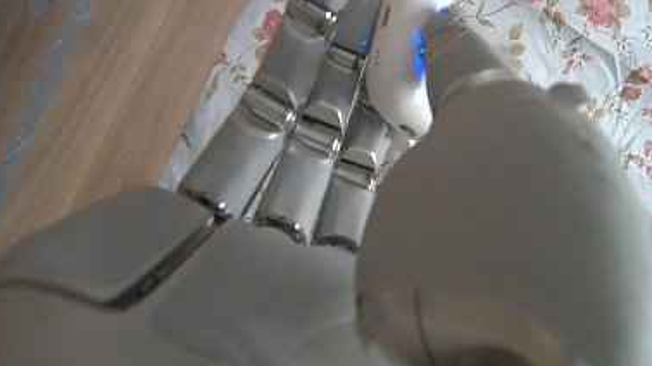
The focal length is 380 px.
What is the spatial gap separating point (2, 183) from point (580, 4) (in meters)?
0.666

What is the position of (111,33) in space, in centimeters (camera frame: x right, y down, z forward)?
(-15.1, -10.0, 29.2)

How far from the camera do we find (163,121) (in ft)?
1.476

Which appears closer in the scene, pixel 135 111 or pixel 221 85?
pixel 135 111

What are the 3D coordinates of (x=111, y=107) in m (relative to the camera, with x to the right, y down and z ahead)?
(-0.174, -0.059, 0.340)

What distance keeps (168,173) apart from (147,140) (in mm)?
118

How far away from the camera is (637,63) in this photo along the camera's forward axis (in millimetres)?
520

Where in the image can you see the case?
(401, 38)

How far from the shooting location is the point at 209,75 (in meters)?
0.509

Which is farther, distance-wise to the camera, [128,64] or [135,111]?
[135,111]

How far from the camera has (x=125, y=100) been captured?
0.356m

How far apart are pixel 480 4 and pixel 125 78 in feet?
1.481

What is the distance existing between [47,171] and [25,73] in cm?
8.7

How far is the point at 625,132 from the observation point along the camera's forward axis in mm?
546

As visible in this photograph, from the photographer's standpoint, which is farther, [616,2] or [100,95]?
[616,2]

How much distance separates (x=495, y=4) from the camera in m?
0.511

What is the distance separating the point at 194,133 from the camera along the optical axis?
1.778ft

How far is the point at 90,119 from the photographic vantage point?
1.055 feet
